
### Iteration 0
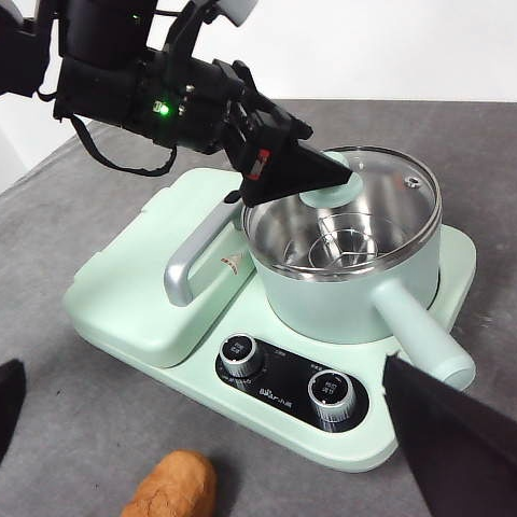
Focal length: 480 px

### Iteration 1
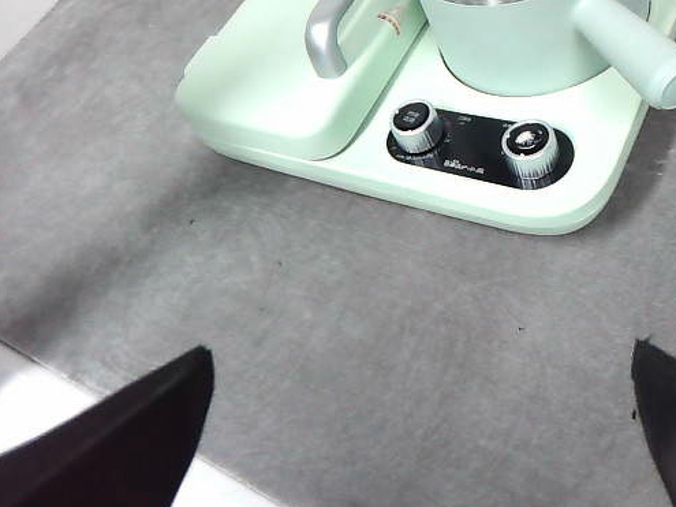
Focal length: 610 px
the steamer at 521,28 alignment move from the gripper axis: 5.9cm to the right; 4.4cm up
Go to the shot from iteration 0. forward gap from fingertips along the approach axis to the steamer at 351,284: 21.8cm
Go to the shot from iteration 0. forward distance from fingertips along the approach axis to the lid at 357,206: 28.4cm
